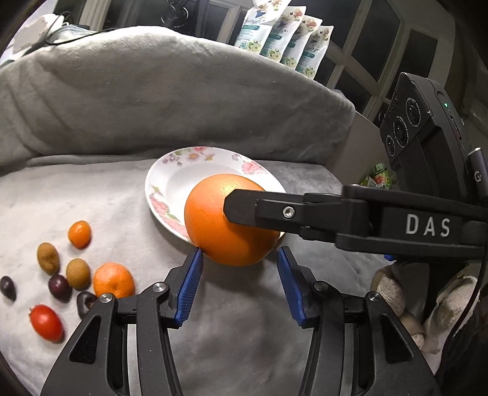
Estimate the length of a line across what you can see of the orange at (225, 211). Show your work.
Real size ≈ 6.4 cm
Edges: (212, 175), (245, 265)
Size in pixels = √((245 - 212)² + (265 - 175)²) = 96 px
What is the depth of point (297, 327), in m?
0.143
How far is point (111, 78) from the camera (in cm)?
15.2
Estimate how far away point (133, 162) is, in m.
0.245
